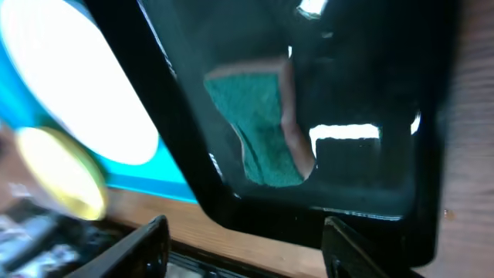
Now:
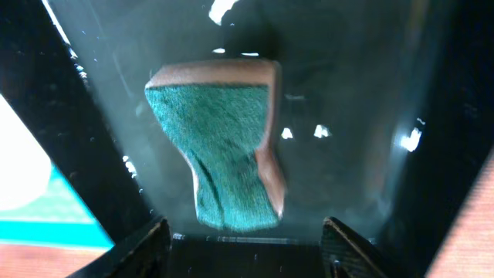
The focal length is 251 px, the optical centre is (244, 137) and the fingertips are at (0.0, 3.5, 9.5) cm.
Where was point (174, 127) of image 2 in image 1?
[221, 105]
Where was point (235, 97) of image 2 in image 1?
[255, 82]
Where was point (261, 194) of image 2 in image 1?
[287, 158]
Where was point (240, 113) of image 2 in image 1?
[260, 93]
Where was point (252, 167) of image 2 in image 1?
[278, 137]
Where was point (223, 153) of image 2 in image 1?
[254, 123]
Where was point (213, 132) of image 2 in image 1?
[245, 107]
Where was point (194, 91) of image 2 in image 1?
[231, 80]
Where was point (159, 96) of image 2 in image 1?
[211, 83]
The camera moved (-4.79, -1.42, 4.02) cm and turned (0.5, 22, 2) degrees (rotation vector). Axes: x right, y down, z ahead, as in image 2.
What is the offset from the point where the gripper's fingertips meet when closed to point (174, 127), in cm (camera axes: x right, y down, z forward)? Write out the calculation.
Same point in image 1: (221, 105)
Lens distortion: small
Corrected for the turn = (221, 105) rotated by (-0.5, -22, -2) degrees = (114, 106)
Disparity in x = 114 - 174 = -60 px
Pixels from centre = 114 - 244 = -130 px
Depth = (focal length × move right - pixels from centre × move ahead) / disparity = (251 × (-4.79) - (-130) × 4.02) / (-60) = (-1202.29 - (-522.6)) / (-60) = -679.69 / (-60) = 11.3 cm
Right of the camera = (x - centre x) × depth / focal length = (174 - 244) × 11.3 / 251 = -3.2 cm
Down from the camera = (y - centre y) × depth / focal length = (127 - 137) × 11.3 / 251 = -0.5 cm
From the fingertips = (right, down, depth) - fingertips = (-3.2, -0.5, 11.3) - (0.0, 3.5, 9.5) = (-3.2, -4.0, 1.8) cm
Would closing now pinch that exact spot? no
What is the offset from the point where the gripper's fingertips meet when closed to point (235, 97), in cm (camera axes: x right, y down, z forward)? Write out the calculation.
Same point in image 1: (255, 82)
Lens distortion: small
Corrected for the turn = (255, 82) rotated by (-0.5, -22, -2) degrees = (153, 82)
Disparity in x = 153 - 235 = -82 px
Pixels from centre = 153 - 244 = -91 px
Depth = (focal length × move right - pixels from centre × move ahead) / disparity = (251 × (-4.79) - (-91) × 4.02) / (-82) = (-1202.29 - (-365.82)) / (-82) = -836.47 / (-82) = 10.2 cm
Right of the camera = (x - centre x) × depth / focal length = (235 - 244) × 10.2 / 251 = -0.4 cm
Down from the camera = (y - centre y) × depth / focal length = (97 - 137) × 10.2 / 251 = -1.6 cm
From the fingertips = (right, down, depth) - fingertips = (-0.4, -1.6, 10.2) - (0.0, 3.5, 9.5) = (-0.4, -5.1, 0.7) cm
Would closing now pinch that exact spot? no
